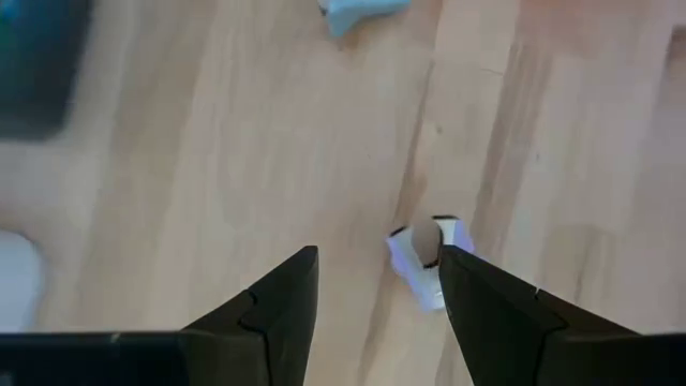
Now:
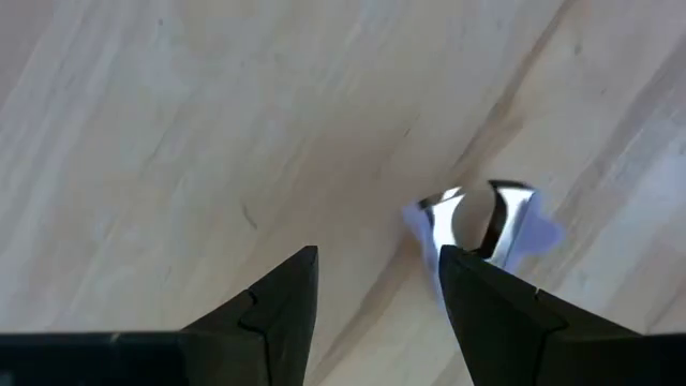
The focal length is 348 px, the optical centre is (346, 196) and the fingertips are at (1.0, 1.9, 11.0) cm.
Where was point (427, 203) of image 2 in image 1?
[396, 234]
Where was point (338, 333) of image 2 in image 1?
[363, 346]
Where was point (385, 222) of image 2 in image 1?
[372, 250]
